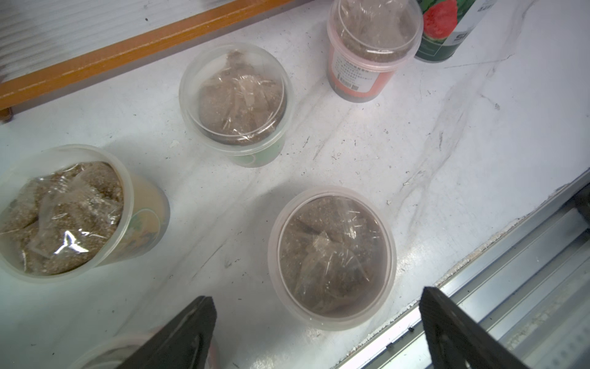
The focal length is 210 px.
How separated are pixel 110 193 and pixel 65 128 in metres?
0.126

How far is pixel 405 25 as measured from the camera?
0.159m

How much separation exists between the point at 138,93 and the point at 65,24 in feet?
0.341

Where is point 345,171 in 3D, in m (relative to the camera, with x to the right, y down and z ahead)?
(0.043, -0.011, 0.196)

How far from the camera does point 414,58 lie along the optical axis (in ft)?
0.745

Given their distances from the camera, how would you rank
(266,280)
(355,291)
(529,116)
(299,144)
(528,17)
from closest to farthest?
1. (355,291)
2. (266,280)
3. (299,144)
4. (529,116)
5. (528,17)

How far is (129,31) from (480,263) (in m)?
0.397

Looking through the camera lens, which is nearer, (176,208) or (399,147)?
(176,208)

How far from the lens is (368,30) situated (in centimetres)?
15.8

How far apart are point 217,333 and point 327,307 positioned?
0.334 ft

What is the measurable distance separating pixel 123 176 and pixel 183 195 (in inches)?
2.23

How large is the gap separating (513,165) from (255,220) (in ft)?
0.856

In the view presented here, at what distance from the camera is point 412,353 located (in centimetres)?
17.0

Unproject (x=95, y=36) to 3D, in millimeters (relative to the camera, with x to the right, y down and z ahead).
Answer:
(-204, -137, 204)

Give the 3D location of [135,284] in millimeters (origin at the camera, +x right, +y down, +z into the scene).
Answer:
(-131, 75, 163)

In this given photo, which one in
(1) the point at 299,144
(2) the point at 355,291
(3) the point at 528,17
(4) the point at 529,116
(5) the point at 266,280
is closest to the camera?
(2) the point at 355,291

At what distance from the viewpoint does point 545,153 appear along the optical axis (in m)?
0.214

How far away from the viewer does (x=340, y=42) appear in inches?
6.24

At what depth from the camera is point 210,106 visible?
136mm

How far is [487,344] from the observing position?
2.51 inches

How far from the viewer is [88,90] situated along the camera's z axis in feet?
0.632

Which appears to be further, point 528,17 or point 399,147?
point 528,17
